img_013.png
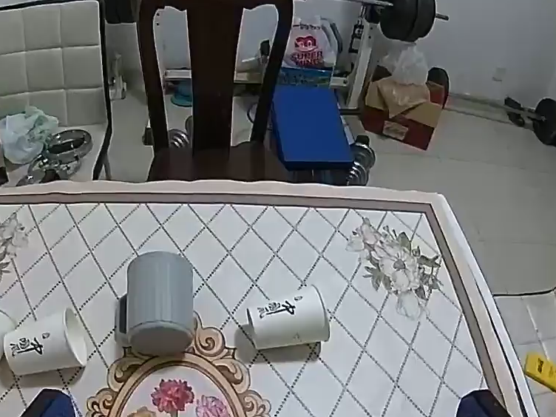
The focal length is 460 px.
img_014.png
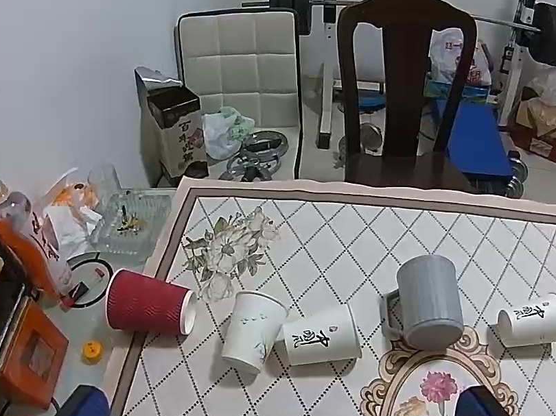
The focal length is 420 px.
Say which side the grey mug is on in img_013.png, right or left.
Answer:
Left.
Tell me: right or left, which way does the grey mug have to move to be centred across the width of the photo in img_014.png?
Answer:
Left.
